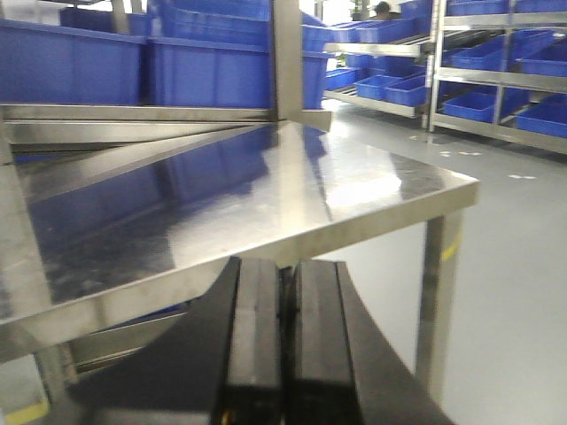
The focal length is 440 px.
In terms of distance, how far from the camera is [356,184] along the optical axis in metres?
0.617

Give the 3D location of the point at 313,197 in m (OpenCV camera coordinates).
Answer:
(0.055, 0.006, 0.573)

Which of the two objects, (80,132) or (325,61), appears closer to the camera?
(80,132)

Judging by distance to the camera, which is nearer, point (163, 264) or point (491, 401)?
point (163, 264)

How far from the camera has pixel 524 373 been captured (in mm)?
1217

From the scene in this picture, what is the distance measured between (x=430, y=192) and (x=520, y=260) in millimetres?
1464

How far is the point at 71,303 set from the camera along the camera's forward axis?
1.142ft

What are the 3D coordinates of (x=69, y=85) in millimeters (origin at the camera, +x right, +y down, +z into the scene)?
(-386, -207, 847)

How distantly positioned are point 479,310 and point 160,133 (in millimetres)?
1219

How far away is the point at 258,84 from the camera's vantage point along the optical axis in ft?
3.497

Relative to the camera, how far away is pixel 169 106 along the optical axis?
38.97 inches

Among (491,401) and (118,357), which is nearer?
(118,357)

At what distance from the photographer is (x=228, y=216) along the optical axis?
20.74 inches

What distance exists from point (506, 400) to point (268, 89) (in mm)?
1000

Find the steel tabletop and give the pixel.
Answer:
[266, 186]

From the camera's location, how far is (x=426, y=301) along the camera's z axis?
27.22 inches

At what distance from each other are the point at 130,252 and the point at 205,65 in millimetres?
649

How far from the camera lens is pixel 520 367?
1236 millimetres
